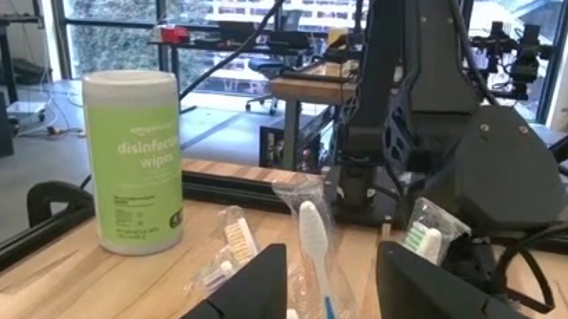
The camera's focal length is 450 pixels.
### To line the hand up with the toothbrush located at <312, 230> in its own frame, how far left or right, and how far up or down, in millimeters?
left 1 and down 50

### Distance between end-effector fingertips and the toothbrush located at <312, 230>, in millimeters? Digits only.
128

